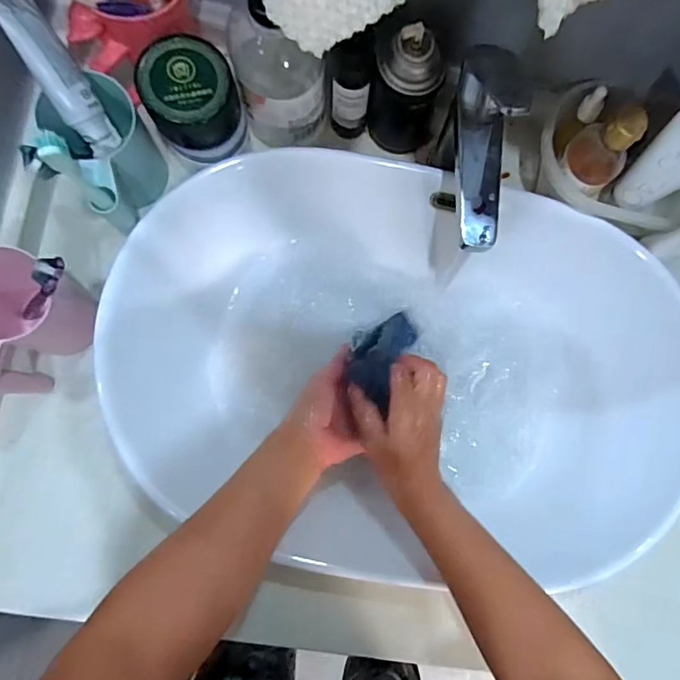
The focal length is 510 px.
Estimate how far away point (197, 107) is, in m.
0.408
